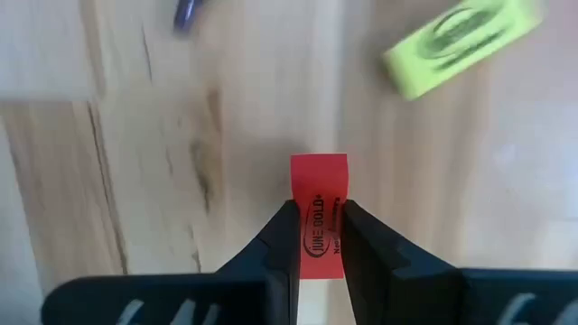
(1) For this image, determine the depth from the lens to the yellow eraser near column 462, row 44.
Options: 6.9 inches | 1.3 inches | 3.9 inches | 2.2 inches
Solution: 3.9 inches
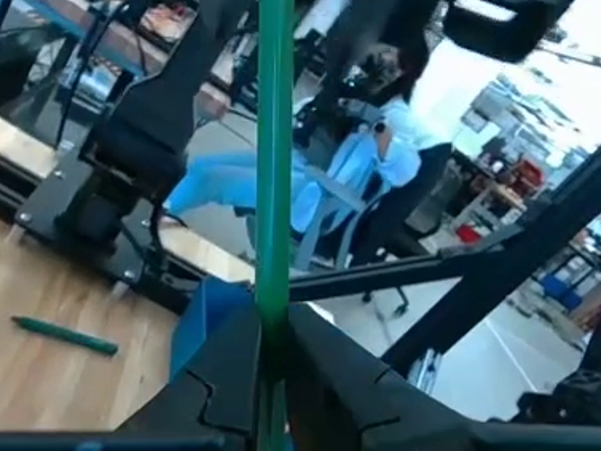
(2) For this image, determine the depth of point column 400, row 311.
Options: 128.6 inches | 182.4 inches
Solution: 128.6 inches
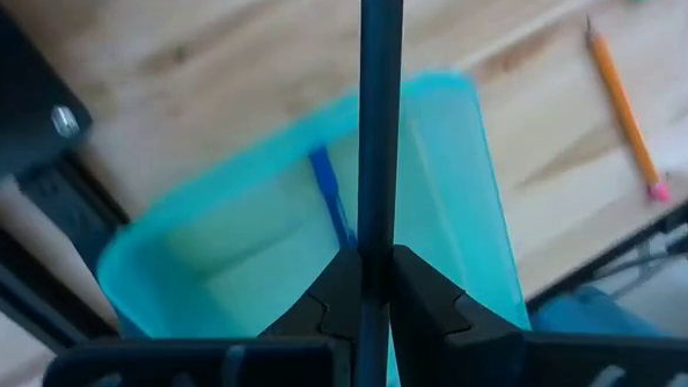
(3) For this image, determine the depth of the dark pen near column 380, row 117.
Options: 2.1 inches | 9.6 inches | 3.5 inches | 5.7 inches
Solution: 3.5 inches
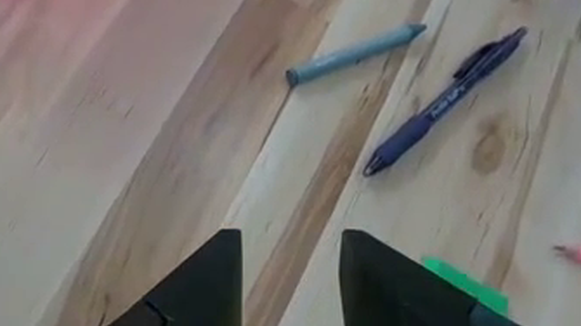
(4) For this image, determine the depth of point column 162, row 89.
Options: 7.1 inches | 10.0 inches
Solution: 10.0 inches
